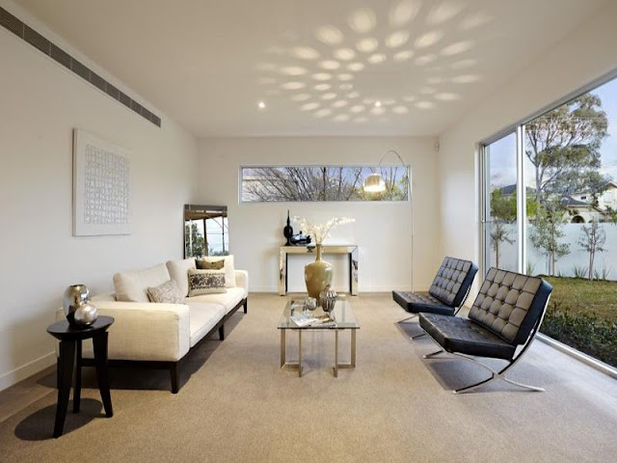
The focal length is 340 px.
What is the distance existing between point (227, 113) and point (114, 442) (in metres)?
4.40

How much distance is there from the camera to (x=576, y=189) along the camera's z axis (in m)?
3.20

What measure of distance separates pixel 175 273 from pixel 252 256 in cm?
261

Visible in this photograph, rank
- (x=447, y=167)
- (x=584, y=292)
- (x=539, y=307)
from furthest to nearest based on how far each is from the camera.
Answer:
1. (x=447, y=167)
2. (x=584, y=292)
3. (x=539, y=307)

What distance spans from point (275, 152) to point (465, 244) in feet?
12.2

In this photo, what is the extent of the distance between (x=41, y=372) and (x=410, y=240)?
5617mm

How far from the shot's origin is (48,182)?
2.99 m

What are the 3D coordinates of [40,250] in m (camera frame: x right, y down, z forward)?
(-2.30, 0.16, 2.89)

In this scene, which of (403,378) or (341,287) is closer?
(403,378)

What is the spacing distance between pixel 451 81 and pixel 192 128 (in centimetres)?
425

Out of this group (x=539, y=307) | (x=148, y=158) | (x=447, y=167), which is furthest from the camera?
(x=447, y=167)

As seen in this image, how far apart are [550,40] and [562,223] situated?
1743 mm

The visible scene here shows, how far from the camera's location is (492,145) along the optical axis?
15.7ft

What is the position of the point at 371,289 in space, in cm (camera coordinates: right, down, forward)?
(121, 112, 646)

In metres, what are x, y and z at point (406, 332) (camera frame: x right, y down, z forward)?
(1.15, 1.19, 3.98)

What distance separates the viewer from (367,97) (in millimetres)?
4484

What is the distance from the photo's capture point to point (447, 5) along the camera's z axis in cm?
267

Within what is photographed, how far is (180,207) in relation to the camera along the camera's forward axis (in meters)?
5.79

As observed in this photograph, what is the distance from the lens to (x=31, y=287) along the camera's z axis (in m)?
2.81

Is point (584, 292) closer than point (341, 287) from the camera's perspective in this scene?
Yes

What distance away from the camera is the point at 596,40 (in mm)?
2828

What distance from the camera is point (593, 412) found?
224 cm
